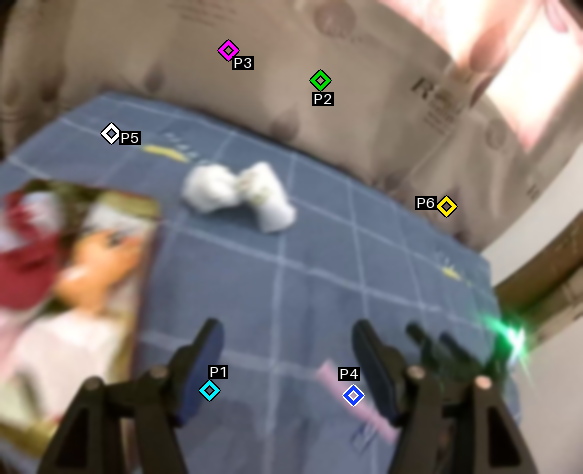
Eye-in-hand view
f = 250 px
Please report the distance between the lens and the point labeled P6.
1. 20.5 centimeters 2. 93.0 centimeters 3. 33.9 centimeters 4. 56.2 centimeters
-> 4
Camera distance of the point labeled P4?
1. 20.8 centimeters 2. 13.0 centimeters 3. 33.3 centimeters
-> 1
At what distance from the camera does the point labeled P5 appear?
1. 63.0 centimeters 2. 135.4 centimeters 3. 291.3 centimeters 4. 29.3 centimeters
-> 4
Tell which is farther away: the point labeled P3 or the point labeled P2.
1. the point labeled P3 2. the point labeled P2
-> 2
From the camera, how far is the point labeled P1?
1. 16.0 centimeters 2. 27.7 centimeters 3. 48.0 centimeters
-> 1
